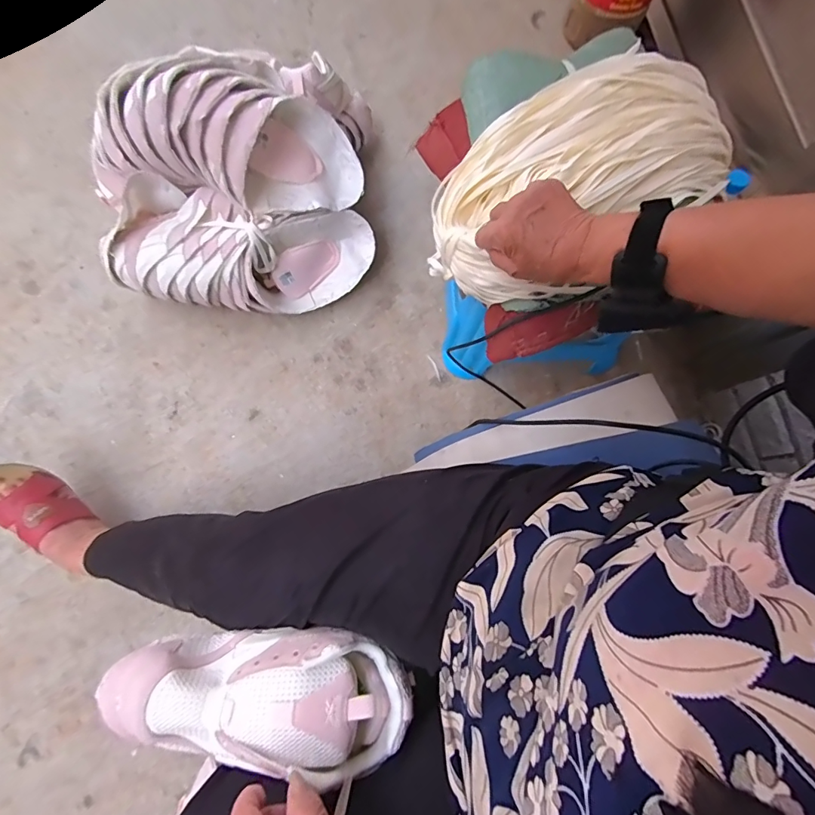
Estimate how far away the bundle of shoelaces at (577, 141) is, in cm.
49.1
